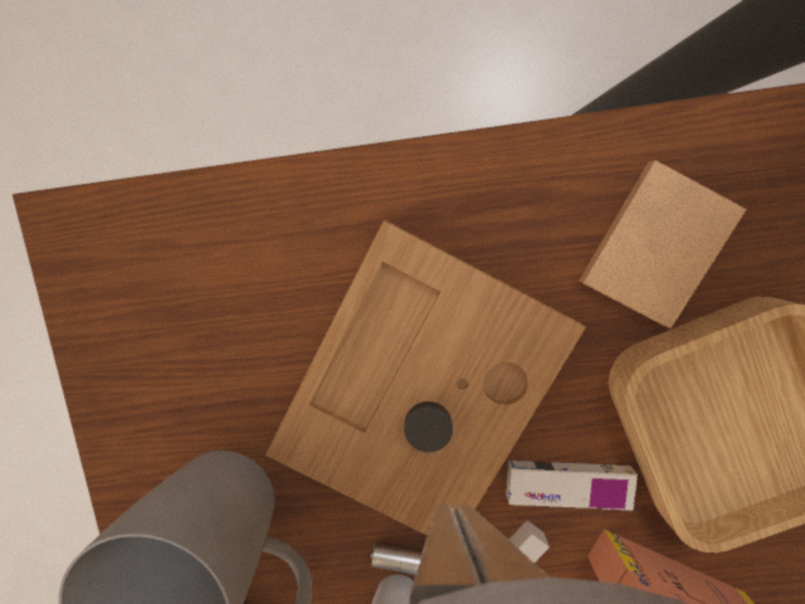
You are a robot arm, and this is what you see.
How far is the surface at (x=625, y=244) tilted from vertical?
~90°
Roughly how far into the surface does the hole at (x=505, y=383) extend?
~8 millimetres
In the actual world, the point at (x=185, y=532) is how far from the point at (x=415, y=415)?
~154 millimetres
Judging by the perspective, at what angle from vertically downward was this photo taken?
~10°
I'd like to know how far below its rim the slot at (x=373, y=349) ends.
~7 millimetres
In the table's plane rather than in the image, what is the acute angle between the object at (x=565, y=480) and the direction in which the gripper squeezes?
~2°
